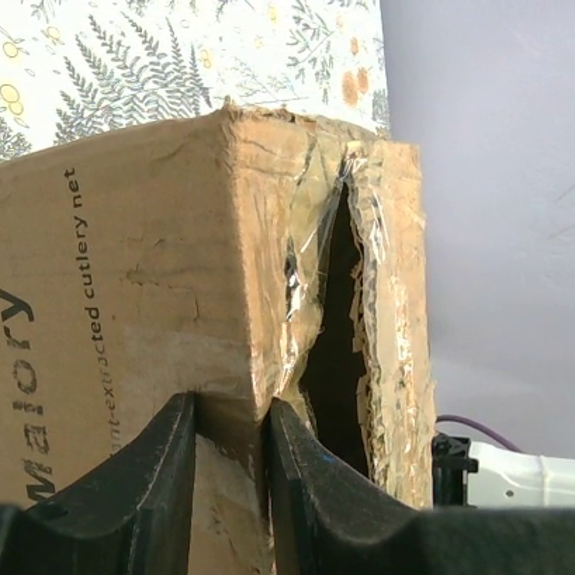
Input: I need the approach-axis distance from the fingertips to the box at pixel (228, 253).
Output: 0.013 m forward.
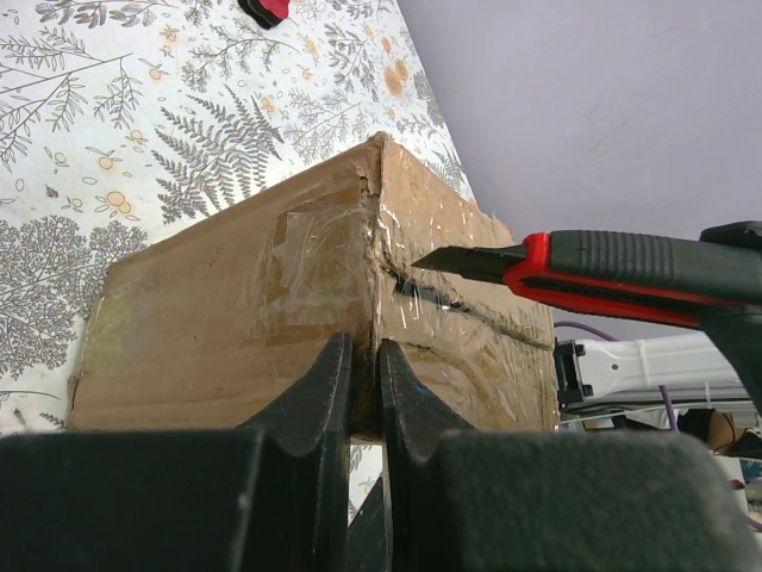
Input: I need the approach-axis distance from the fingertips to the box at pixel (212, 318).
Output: 0.031 m forward.
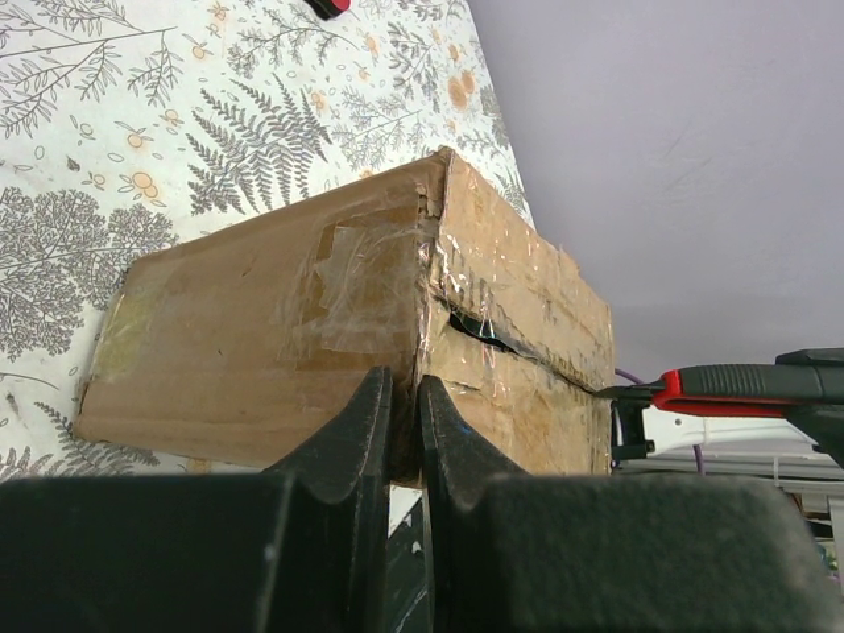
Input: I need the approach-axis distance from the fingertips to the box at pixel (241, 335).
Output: 0.035 m forward.
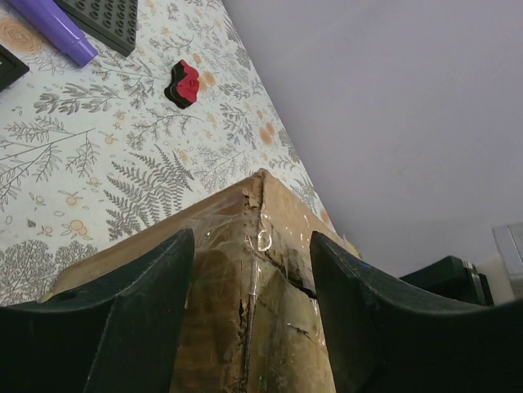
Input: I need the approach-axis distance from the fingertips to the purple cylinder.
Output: 0.263 m forward.
